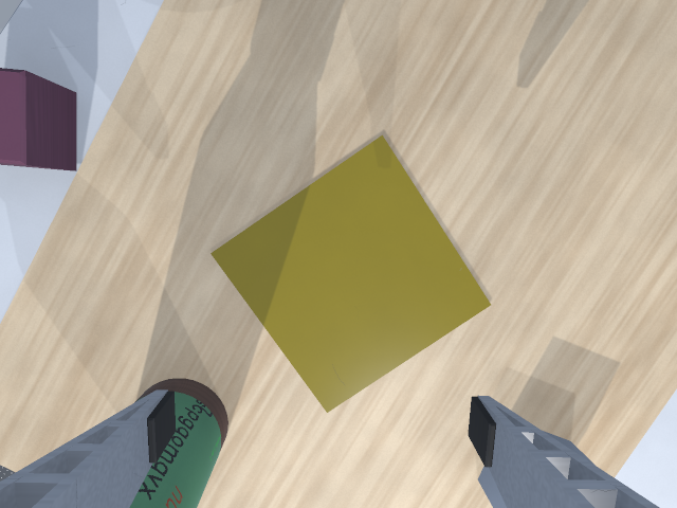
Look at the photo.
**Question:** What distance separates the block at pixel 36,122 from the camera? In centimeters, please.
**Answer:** Around 16.7 centimetres.

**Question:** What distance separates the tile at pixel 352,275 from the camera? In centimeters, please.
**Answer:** Around 20.6 centimetres.

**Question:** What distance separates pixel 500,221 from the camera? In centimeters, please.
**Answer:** Around 20.7 centimetres.

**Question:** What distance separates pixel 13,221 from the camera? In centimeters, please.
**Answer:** Around 20.1 centimetres.

